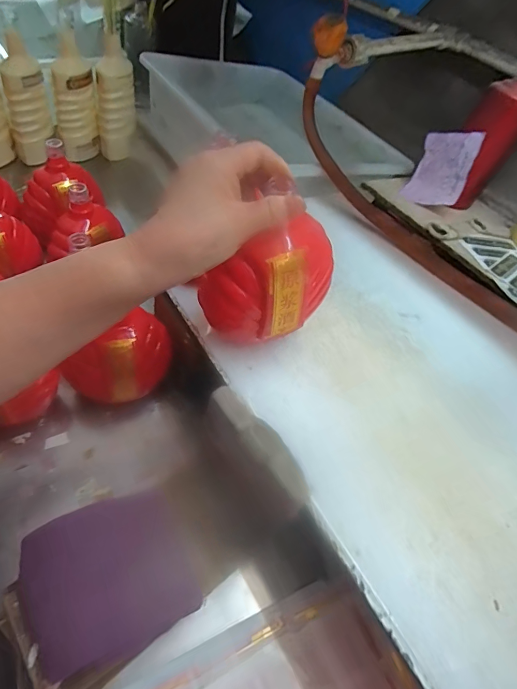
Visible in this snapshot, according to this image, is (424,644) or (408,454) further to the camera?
(408,454)

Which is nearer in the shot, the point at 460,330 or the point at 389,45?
the point at 460,330

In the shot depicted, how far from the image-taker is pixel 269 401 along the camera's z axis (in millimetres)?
409

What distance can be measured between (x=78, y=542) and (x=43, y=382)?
0.17m

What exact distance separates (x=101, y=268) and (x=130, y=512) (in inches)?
9.66

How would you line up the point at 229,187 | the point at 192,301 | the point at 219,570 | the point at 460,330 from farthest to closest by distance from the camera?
the point at 460,330 > the point at 192,301 > the point at 219,570 > the point at 229,187

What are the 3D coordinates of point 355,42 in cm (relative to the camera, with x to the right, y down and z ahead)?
(13.6, -44.8, 61.8)

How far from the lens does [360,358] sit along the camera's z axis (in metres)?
0.48

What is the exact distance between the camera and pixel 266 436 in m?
0.36

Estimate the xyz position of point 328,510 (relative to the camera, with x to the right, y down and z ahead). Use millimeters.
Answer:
(54, 140, 350)

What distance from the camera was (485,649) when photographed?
31.8cm

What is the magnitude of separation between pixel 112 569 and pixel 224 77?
3.339ft

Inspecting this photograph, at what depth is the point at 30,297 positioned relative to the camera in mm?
265

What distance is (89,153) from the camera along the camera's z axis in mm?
850

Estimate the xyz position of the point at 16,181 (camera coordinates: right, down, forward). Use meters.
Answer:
(-0.488, -0.325, 0.728)

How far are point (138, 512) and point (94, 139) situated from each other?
807 millimetres

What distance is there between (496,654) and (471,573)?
51 mm

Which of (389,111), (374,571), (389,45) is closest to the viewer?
(374,571)

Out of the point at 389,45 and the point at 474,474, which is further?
the point at 389,45

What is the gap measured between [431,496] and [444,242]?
0.42 m

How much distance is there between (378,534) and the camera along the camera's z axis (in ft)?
1.15

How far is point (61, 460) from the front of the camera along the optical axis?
440 mm

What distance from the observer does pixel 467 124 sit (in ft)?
2.28
